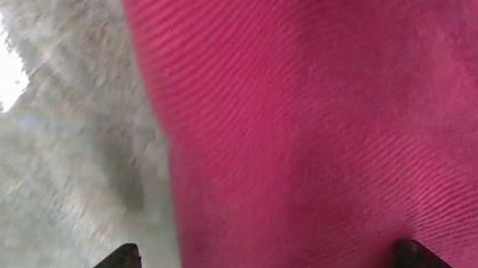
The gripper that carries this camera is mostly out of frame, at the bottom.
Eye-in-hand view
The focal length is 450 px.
### Gripper needs to face the pink cloth seen at <369, 59>. What's the shift across and up/down in centimetres?
1.9 cm to the right and 4.3 cm up to line up with the pink cloth seen at <369, 59>.

### How far away along the pointing direction is the pink cloth seen at <369, 59> from the gripper fingertips in centimetres?
Roughly 1.1 cm.

